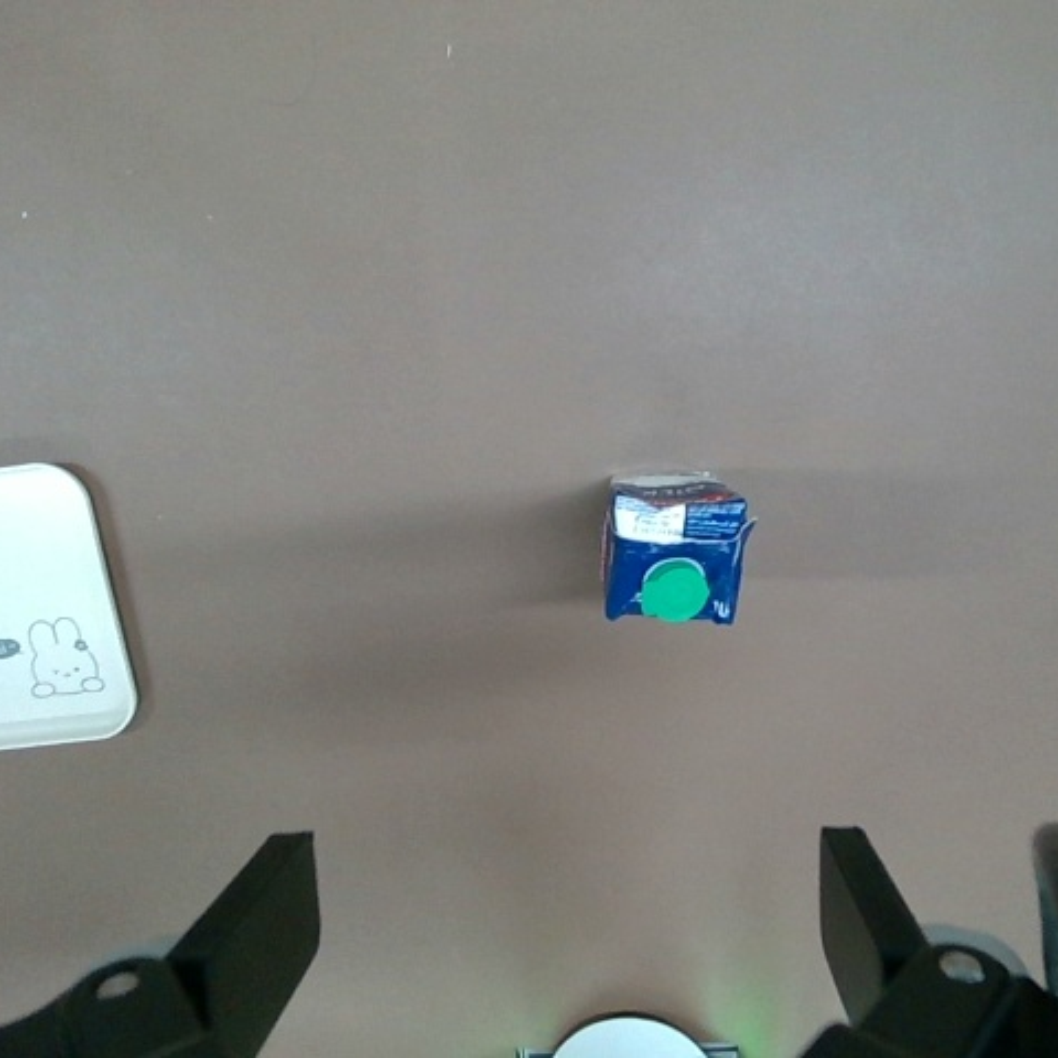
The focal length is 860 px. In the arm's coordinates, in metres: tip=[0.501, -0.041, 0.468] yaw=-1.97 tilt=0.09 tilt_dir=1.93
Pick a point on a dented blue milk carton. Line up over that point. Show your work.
Dented blue milk carton: at (675, 527)
Spot straight below the gripper: (632, 557)
Error right in the picture ≈ 0.022 m
Error up in the picture ≈ 0.015 m
Picture right, in the arm's axes = (cos(yaw), sin(yaw)) = (cos(-1.97), sin(-1.97)) = (-0.389, -0.921)
Picture up, in the arm's axes = (-sin(yaw), cos(yaw)) = (0.921, -0.389)
Move = error right · picture right + error up · picture up = 0.022 · (-0.389, -0.921) + 0.015 · (0.921, -0.389) = (0.005, -0.026) m
Target = tip + move = (0.501, -0.041) + (0.005, -0.026) = (0.506, -0.067) m
Length of the move = √(0.005² + (-0.026)²) = 0.026 m
Lined up already (within 0.02 m)? 0.026 ≥ 0.02, so no
